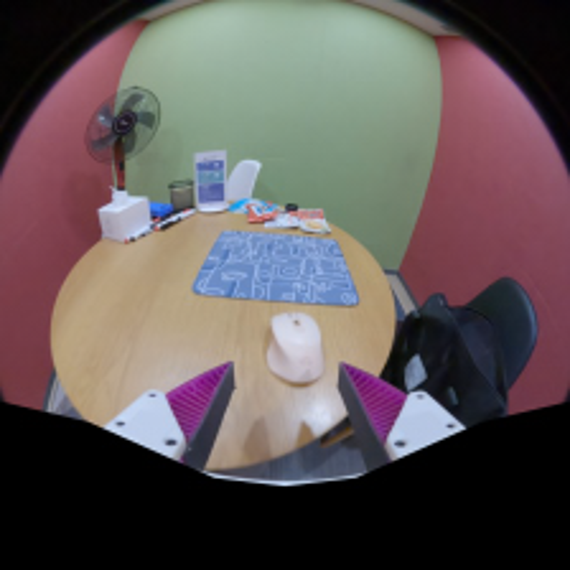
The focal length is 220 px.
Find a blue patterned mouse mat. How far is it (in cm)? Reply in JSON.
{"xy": [273, 260], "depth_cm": 46.4}
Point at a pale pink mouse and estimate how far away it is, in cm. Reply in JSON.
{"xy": [296, 347], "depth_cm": 25.5}
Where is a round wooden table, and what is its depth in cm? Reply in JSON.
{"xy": [128, 319], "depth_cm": 29.7}
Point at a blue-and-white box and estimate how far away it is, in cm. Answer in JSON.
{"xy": [209, 184], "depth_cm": 61.1}
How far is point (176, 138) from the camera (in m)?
1.084
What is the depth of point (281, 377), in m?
0.260
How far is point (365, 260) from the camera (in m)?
0.511
